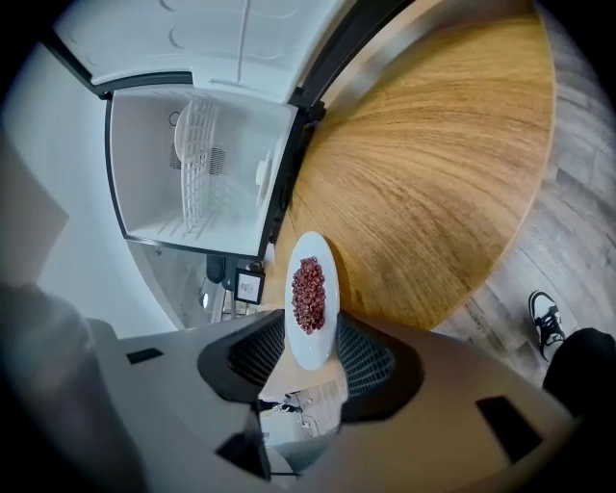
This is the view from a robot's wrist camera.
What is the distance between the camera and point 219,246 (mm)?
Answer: It's 375 mm away.
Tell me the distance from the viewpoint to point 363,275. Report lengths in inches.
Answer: Approximately 4.1 in.
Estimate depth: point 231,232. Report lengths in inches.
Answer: Estimated at 17.1 in.
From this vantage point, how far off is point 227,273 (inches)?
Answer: Close to 43.4 in.
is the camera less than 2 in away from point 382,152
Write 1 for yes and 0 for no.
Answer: 0
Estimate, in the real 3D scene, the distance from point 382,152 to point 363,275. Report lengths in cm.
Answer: Looks like 9.8 cm.
